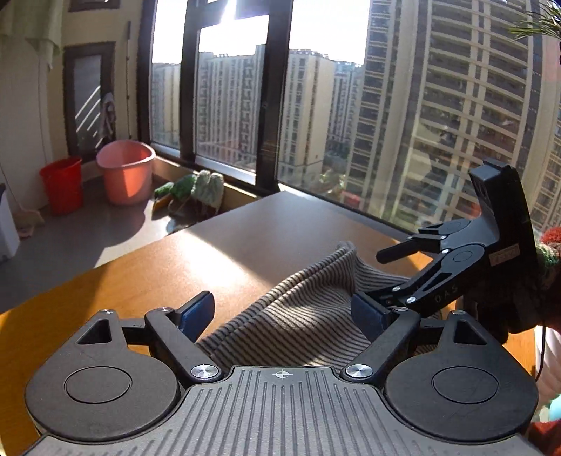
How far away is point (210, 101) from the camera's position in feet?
4.528

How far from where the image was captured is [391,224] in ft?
3.472

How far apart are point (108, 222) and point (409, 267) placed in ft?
5.025

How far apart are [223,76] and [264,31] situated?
0.376 metres

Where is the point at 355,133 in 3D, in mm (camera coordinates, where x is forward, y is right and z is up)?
(995, 310, 413)

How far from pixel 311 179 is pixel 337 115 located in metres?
0.326

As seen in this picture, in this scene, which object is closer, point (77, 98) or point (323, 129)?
point (323, 129)

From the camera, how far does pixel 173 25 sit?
128.6 centimetres

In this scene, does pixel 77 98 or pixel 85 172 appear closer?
pixel 77 98

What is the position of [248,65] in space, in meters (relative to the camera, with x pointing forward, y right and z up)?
(1.130, -0.167, 0.857)

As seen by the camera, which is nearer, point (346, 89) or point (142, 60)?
point (346, 89)

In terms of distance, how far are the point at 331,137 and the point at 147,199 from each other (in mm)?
1216

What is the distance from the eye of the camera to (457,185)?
829 mm

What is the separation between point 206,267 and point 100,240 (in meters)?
1.229

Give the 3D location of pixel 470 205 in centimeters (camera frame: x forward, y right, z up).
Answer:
(82.2, 74.3, 10.9)

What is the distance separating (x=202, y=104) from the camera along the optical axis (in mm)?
1425

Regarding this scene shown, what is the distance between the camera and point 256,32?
1.017 m

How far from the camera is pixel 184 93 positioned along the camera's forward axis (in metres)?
1.379

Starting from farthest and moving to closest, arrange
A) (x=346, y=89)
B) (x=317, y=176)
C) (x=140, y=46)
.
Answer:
(x=140, y=46)
(x=317, y=176)
(x=346, y=89)

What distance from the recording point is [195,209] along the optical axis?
1460 millimetres

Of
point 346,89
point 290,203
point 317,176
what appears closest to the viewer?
point 290,203

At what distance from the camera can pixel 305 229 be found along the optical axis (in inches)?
14.76

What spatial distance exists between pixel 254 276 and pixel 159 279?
4.19 inches
